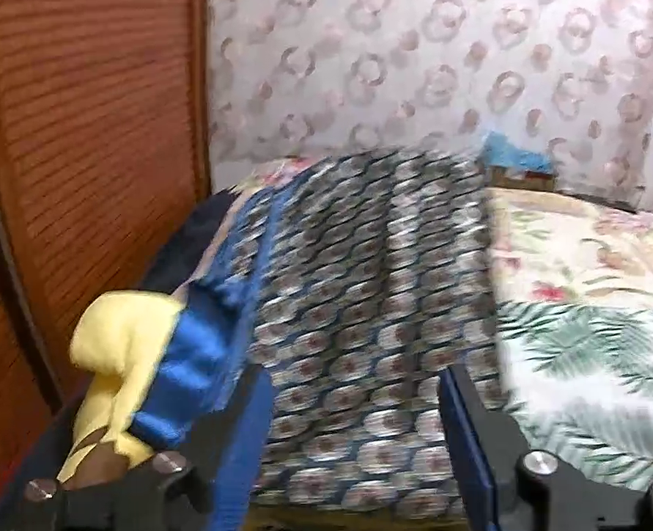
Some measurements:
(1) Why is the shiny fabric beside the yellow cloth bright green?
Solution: It's blue, not green.
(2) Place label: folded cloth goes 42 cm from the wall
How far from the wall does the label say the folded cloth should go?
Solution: 42 cm
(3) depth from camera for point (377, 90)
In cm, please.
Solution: I'd say 201 cm.
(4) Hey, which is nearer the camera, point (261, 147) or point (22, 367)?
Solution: Point (22, 367) is nearer the lens.
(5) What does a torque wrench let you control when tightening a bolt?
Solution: How much torque is applied
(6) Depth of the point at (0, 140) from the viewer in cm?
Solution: The depth is 52 cm.
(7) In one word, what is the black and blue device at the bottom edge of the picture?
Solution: Gripper
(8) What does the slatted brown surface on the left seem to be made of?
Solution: Wood, by the look of it
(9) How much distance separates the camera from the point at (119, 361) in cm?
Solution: Roughly 42 cm from the viewpoint.
